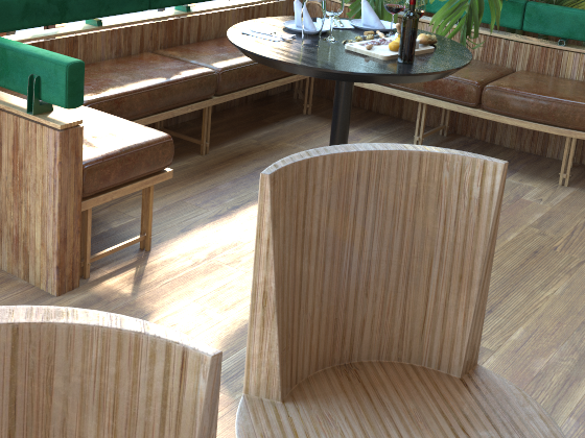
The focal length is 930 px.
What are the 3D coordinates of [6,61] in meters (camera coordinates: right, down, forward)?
(-1.00, -0.55, 3.19)

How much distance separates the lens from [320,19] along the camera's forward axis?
3.86 m

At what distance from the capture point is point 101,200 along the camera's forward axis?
338 cm

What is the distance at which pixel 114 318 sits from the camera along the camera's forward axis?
104cm

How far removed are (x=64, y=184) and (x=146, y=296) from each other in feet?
1.69

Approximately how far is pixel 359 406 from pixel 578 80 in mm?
3750

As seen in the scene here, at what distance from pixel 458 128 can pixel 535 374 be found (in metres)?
2.53

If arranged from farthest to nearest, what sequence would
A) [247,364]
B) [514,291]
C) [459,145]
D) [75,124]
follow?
[459,145] → [514,291] → [75,124] → [247,364]

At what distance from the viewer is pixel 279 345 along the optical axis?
1.59m

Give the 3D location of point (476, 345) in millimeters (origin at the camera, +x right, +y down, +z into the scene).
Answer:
(339, 229, 1758)

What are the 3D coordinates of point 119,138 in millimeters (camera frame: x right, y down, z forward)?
(-653, -305, 3494)

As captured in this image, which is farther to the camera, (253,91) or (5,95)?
(253,91)

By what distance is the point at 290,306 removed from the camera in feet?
5.28

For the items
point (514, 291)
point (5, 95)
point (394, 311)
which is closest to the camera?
point (394, 311)

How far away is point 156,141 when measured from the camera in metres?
3.53

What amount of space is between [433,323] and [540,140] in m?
3.68

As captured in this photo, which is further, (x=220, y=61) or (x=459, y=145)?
(x=459, y=145)

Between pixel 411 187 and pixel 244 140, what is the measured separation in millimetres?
3424

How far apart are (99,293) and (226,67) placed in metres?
1.65

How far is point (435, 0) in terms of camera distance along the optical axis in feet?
17.3

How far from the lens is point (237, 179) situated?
4.49 metres

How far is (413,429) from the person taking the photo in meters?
1.59

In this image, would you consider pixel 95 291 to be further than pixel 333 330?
Yes
